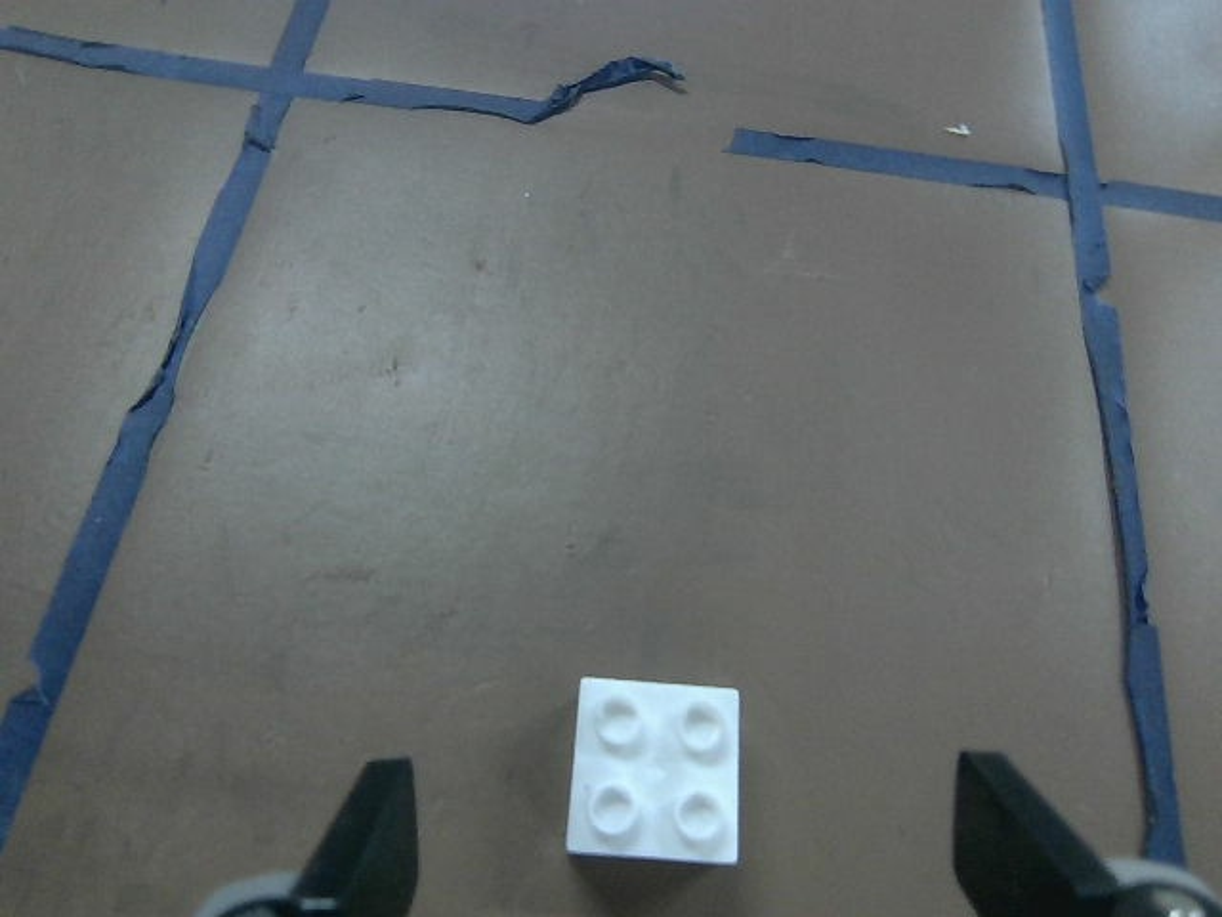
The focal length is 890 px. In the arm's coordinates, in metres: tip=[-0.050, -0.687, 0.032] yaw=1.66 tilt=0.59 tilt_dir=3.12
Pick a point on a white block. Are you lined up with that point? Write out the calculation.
White block: at (655, 746)
Spot straight below the gripper: (675, 783)
Offset right in the picture: about -0.003 m
Offset up in the picture: about 0.006 m
Picture right, in the arm's axes = (cos(yaw), sin(yaw)) = (cos(1.66), sin(1.66)) = (-0.089, 0.996)
Picture up, in the arm's axes = (-sin(yaw), cos(yaw)) = (-0.996, -0.089)
Move = offset right * picture right + offset up * picture up = -0.003 * (-0.089, 0.996) + 0.006 * (-0.996, -0.089) = (-0.006, -0.004) m
Goal = tip + move = (-0.050, -0.687) + (-0.006, -0.004) = (-0.056, -0.691) m
Distance to move = sqrt((-0.006)^2 + (-0.004)^2) = 0.007 m
Lined up (within 0.02 m)? 0.007 < 0.02, so yes
